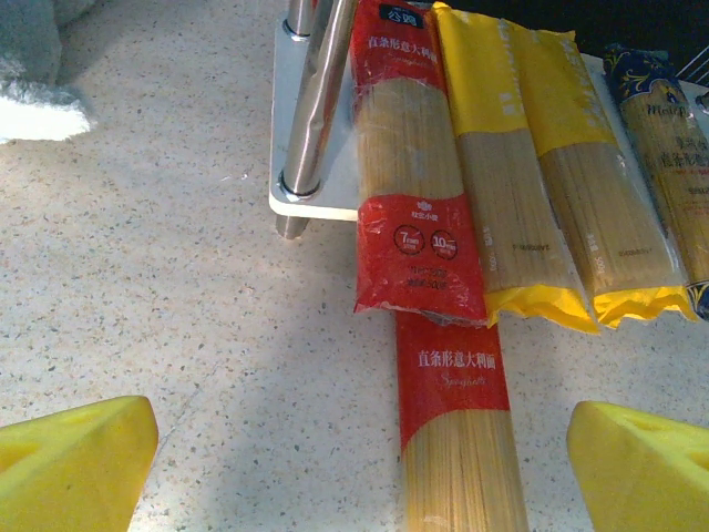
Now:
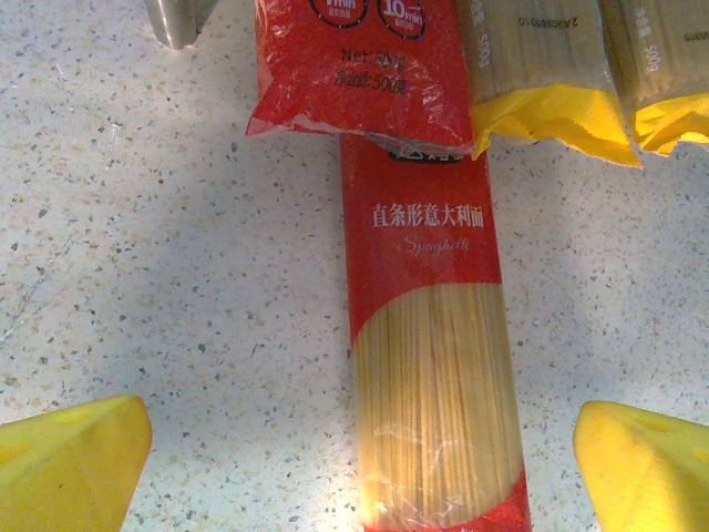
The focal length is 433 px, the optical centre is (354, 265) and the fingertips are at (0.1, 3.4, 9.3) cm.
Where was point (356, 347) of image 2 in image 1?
[405, 453]
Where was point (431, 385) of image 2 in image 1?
[461, 485]
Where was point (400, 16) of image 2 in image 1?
[443, 246]
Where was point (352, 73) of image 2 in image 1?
[416, 279]
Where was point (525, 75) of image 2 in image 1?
[518, 278]
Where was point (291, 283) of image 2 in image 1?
[359, 403]
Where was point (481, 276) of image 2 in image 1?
[494, 404]
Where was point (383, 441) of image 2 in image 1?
[426, 528]
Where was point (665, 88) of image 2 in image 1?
[609, 284]
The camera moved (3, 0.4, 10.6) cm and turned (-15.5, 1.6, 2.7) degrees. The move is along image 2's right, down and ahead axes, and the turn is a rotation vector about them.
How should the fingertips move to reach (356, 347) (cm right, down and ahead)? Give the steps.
Match in image 1: (405, 453)
Lens distortion: small
Without the rotation = (405, 453) rotated by (15.5, -1.6, -2.7) degrees = (395, 323)
Disparity in x = 395 - 356 = 39 px
Pixels from centre = 395 - 354 = 41 px
Depth = (focal length * move right - pixels from centre * move ahead) / disparity = (433 * 3 - 41 * 10.6) / 39 = (1299 - 434.6) / 39 = 864.4 / 39 = 22.2 cm
Right of the camera = (x - centre x) * depth / focal length = (356 - 354) * 22.2 / 433 = 0.1 cm
Down from the camera = (y - centre y) * depth / focal length = (347 - 265) * 22.2 / 433 = 4.2 cm
Offset = (right, down, depth) - fingertips = (0.1, 4.2, 22.2) - (0.1, 3.4, 9.3) = (0.0, 0.8, 12.9) cm
Would closing now pinch that exact spot? no
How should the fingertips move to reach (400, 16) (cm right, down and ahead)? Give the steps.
Match in image 1: (443, 246)
Lens distortion: small
Without the rotation = (443, 246) rotated by (15.5, -1.6, -2.7) degrees = (431, 120)
Disparity in y = 120 - 16 = 104 px
Pixels from centre = 120 - 265 = -145 px
Depth = (focal length * move down - pixels from centre * move ahead) / disparity = (433 * 0.4 - (-145) * 10.6) / 104 = (173.2 - (-1537)) / 104 = 1710.2 / 104 = 16.4 cm
Right of the camera ~ 1.8 cm
Down from the camera ~ -9.6 cm
Offset = (right, down, depth) - fingertips = (1.8, -9.6, 16.4) - (0.1, 3.4, 9.3) = (1.7, -13.0, 7.1) cm
Would closing now pinch that exact spot? no
